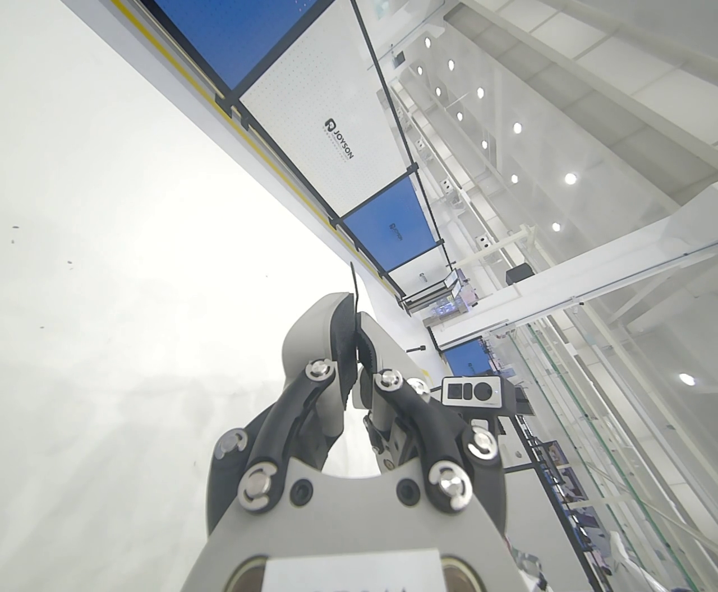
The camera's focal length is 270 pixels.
is point (x=463, y=35) further away than 8 m from cam -> no
is the camera less than 0.4 m away from point (x=152, y=304) -> yes
In this picture, how far from the camera is point (x=279, y=434)? -> It's roughly 0.07 m from the lens.
i need the depth for point (x=339, y=203) -> About 2.64 m.
What distance separates point (x=98, y=239) from the camera? -> It's roughly 0.19 m from the lens.
depth of point (x=390, y=280) -> Around 3.75 m.
